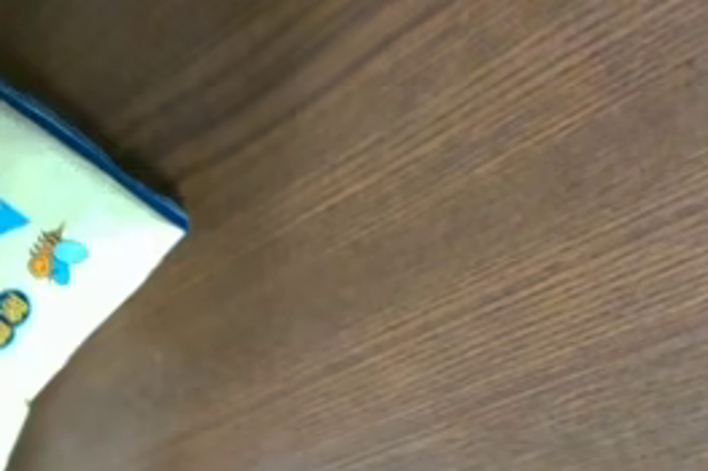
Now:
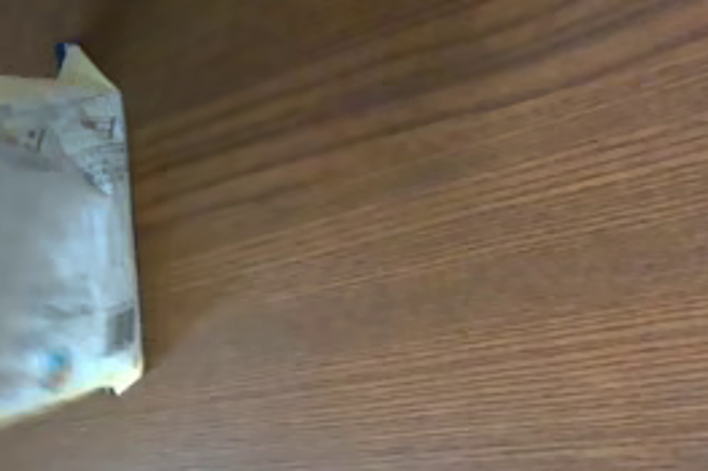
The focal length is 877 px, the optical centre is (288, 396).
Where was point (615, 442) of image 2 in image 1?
[434, 428]
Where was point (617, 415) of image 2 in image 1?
[428, 403]
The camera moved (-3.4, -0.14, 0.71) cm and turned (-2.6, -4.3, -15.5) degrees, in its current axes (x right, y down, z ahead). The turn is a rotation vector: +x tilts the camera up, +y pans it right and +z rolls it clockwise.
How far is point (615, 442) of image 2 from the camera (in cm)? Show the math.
Same point in image 1: (434, 428)
Lens distortion: small
Without the rotation = (434, 428) rotated by (2.6, 4.3, 15.5) degrees = (493, 436)
Disparity in x = 493 - 615 = -122 px
Pixels from centre = 493 - 288 = 205 px
Depth = (focal length × move right - pixels from centre × move ahead) / disparity = (877 × (-3.4) - 205 × 0.71) / (-122) = (-2981.8 - 145.55) / (-122) = -3127.35 / (-122) = 25.6 cm
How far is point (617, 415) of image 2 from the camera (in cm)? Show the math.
Same point in image 1: (428, 403)
Lens distortion: small
Without the rotation = (428, 403) rotated by (2.6, 4.3, 15.5) degrees = (494, 410)
Disparity in x = 494 - 617 = -123 px
Pixels from centre = 494 - 288 = 206 px
Depth = (focal length × move right - pixels from centre × move ahead) / disparity = (877 × (-3.4) - 206 × 0.71) / (-123) = (-2981.8 - 146.26) / (-123) = -3128.06 / (-123) = 25.4 cm
